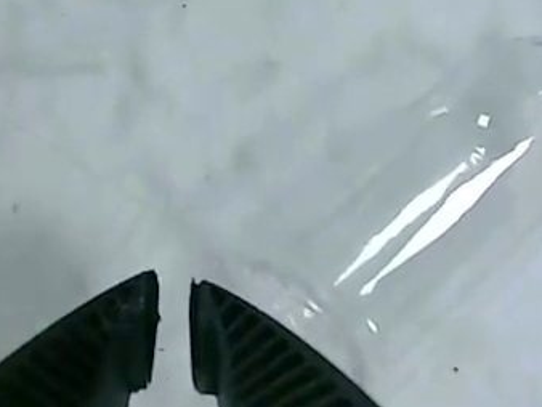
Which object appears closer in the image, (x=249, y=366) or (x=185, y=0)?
(x=249, y=366)

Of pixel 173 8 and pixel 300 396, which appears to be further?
pixel 173 8

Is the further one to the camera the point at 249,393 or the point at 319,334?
the point at 319,334

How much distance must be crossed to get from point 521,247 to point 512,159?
0.02 meters

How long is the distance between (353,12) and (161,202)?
0.08 meters

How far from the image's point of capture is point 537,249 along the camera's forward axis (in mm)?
193

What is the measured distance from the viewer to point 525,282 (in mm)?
190

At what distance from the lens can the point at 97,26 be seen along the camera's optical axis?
170 millimetres

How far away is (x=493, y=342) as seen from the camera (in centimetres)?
18.2

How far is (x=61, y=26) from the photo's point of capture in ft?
0.55

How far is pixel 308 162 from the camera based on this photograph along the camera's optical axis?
0.18m

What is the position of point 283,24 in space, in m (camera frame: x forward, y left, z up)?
(0.187, -0.003, 0.046)

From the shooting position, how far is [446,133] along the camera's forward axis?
0.635 feet

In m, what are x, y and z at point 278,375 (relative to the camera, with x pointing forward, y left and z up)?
(0.105, -0.001, -0.025)

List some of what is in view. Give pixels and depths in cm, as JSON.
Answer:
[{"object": "uncapped bottle", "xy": [462, 189], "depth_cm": 19.1}, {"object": "table", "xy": [159, 44], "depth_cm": 17.4}]

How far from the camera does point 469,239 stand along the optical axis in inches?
7.38

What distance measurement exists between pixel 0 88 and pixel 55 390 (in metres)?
0.09

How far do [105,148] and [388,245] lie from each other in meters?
0.07
